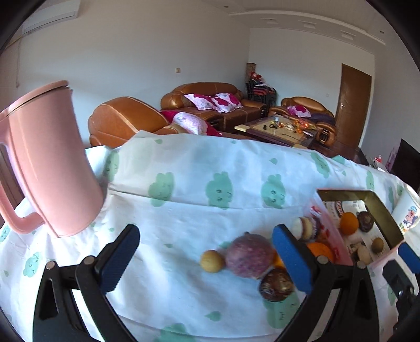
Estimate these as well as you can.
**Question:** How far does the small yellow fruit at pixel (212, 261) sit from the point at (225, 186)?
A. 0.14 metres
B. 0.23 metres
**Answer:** A. 0.14 metres

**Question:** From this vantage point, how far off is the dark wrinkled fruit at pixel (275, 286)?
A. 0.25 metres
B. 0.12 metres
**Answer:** B. 0.12 metres

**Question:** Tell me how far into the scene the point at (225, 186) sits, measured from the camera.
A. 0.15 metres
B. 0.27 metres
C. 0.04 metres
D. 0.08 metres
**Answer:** B. 0.27 metres

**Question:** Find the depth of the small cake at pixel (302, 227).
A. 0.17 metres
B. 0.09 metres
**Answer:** A. 0.17 metres

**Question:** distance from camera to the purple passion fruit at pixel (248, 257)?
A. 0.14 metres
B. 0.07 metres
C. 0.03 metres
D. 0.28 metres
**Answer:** A. 0.14 metres

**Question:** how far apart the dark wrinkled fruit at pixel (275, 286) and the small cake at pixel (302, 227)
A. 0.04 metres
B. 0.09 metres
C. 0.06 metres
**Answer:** B. 0.09 metres

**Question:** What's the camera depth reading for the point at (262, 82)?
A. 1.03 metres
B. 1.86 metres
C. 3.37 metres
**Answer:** C. 3.37 metres

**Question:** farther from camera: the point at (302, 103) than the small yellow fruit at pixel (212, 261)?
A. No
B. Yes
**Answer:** B. Yes

